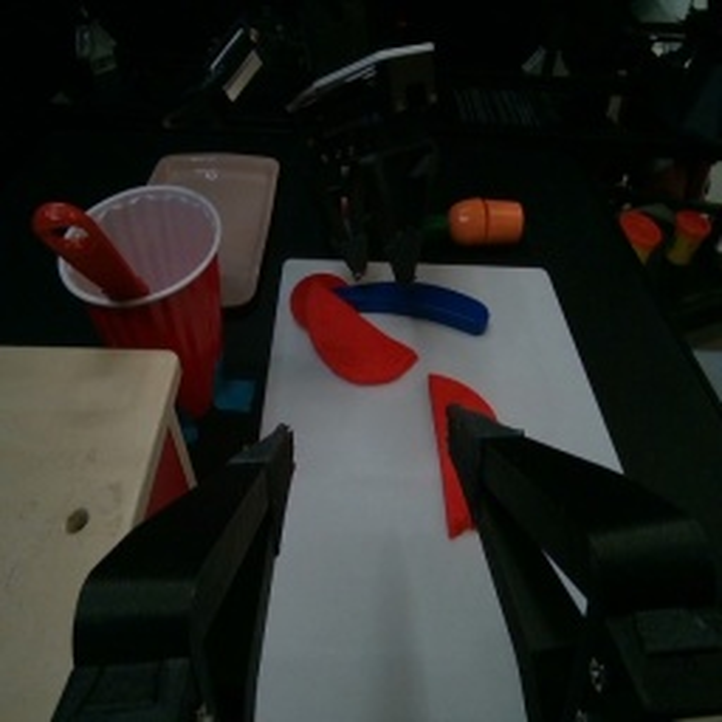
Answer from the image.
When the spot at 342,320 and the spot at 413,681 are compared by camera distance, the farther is the spot at 342,320.
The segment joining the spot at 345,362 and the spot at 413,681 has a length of 198 mm.
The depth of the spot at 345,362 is 393 mm.
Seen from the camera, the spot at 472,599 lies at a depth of 294 mm.
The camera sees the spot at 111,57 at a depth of 744 mm.
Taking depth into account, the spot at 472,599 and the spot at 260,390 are 208 mm apart.
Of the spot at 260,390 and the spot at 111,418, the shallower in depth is the spot at 111,418.
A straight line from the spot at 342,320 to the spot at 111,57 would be 637 mm long.
